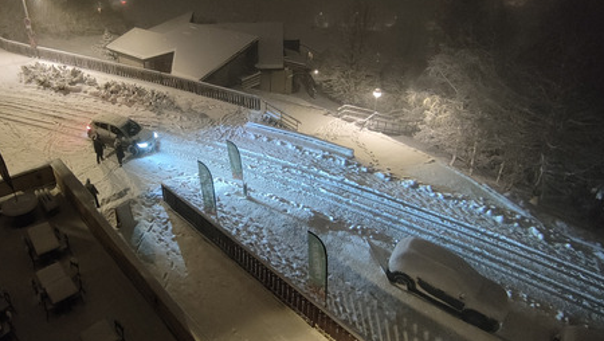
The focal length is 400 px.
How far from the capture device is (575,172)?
25324 mm

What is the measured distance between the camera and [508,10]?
4981 cm

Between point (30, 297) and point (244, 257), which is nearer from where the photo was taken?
point (30, 297)

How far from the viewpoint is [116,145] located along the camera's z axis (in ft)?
53.9

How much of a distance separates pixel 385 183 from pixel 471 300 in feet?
25.8

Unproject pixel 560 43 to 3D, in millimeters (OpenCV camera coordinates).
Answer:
(16354, -8495, 30075)

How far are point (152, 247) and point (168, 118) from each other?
409 inches

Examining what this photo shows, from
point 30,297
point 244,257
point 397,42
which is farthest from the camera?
point 397,42

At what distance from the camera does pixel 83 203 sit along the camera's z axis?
8942 millimetres

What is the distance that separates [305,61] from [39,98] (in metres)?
29.0

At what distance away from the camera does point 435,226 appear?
60.7 ft

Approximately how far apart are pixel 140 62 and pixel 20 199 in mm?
25344

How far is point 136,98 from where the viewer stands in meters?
22.0

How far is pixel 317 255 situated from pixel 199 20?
45387 mm

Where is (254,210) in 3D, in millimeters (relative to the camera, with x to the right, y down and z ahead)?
(-2050, 1552, 16272)

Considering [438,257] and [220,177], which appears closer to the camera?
[438,257]

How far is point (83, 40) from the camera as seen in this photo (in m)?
41.8

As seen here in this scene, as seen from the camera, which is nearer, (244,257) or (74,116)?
(244,257)

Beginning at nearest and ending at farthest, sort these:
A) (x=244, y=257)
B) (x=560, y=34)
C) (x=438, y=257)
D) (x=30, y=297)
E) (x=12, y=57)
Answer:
(x=30, y=297)
(x=244, y=257)
(x=438, y=257)
(x=12, y=57)
(x=560, y=34)

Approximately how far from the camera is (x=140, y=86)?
23.8m

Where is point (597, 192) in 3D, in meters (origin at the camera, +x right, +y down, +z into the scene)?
(14.63, 0.96, 24.50)

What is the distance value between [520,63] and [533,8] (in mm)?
29511

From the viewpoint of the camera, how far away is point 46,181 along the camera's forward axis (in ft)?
33.9
